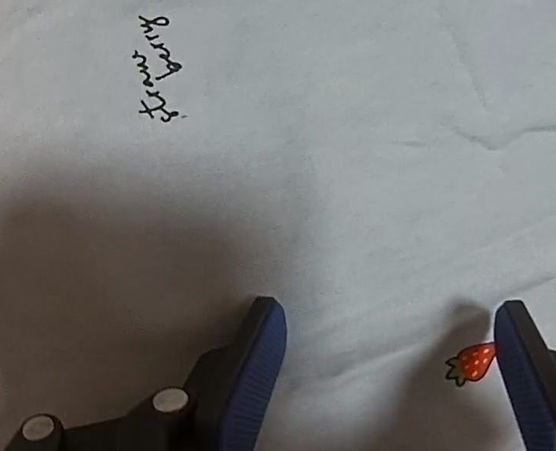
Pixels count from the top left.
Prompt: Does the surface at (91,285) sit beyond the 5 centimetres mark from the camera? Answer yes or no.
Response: Yes

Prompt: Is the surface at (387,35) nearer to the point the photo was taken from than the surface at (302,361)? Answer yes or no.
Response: No

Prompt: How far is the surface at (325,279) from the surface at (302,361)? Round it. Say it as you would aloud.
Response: Two centimetres

